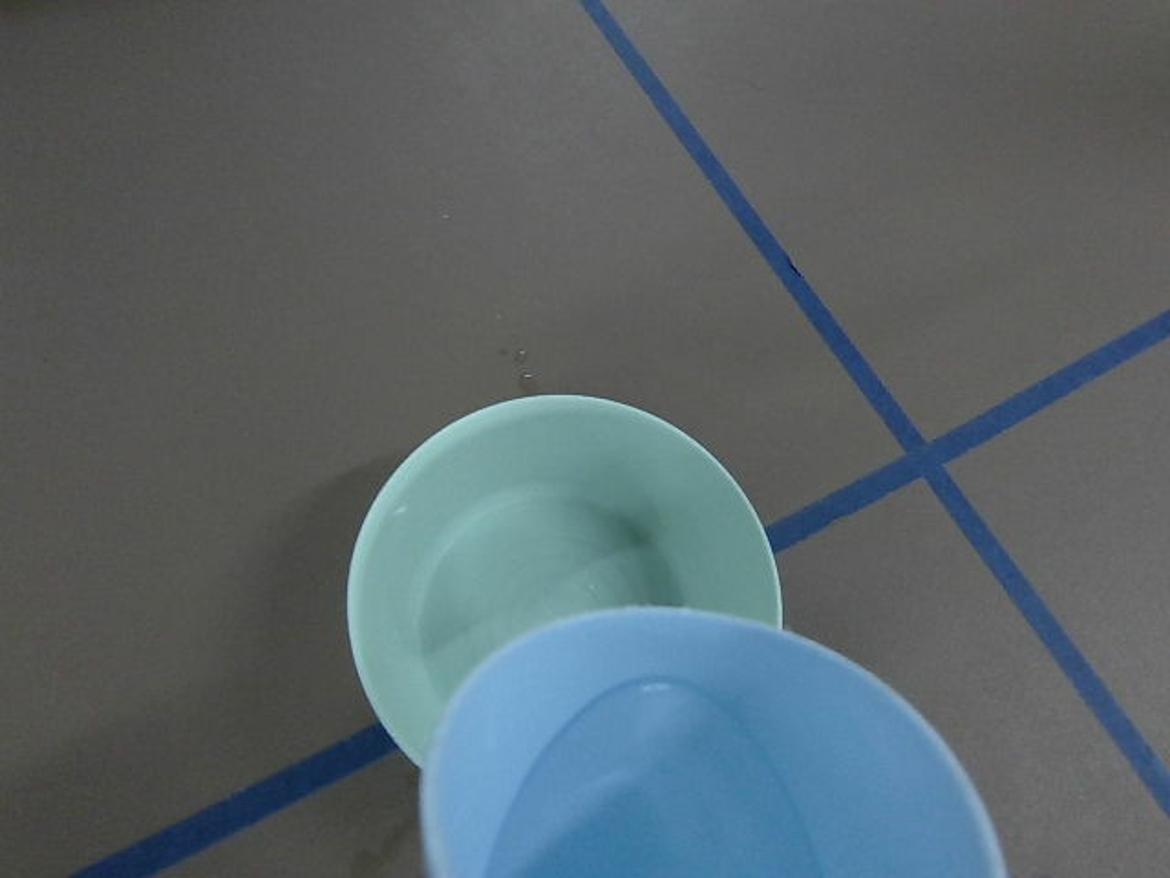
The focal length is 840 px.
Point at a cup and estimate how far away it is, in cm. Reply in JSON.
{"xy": [542, 511], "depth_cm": 28.2}
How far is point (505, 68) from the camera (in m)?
0.38
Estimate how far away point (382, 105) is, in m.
0.36
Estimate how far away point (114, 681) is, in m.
0.25
